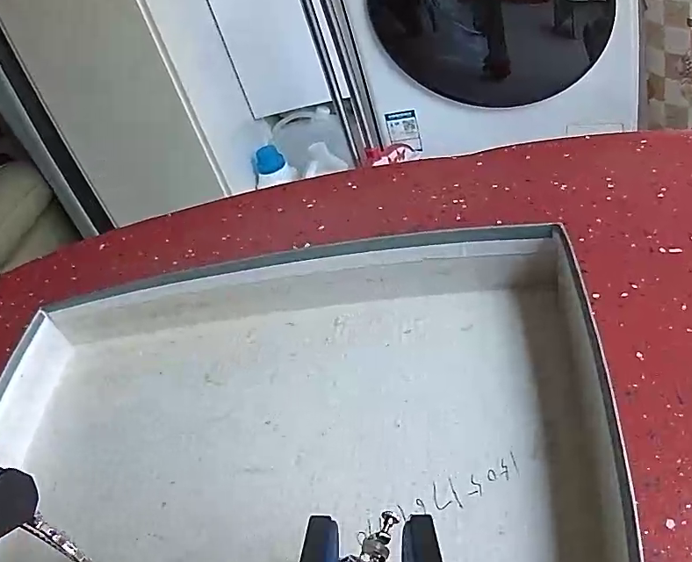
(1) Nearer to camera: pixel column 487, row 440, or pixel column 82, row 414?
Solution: pixel column 487, row 440
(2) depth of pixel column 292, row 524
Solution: roughly 7.2 inches
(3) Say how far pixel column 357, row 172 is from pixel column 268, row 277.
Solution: roughly 5.5 inches
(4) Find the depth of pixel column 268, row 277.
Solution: roughly 10.3 inches
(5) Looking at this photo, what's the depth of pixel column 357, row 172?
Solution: roughly 14.5 inches
